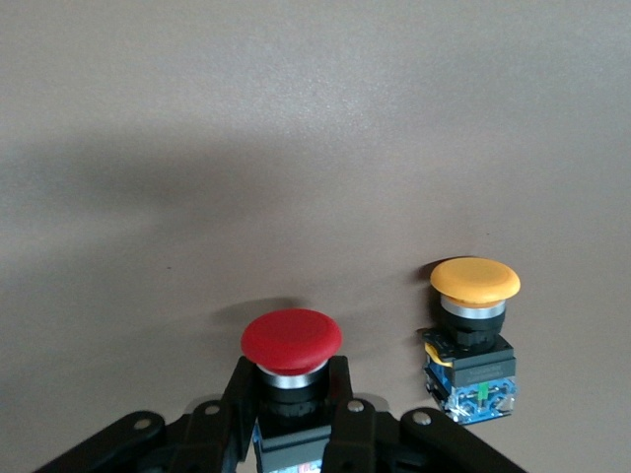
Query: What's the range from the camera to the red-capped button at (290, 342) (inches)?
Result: 5.5
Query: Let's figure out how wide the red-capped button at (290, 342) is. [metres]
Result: 0.038
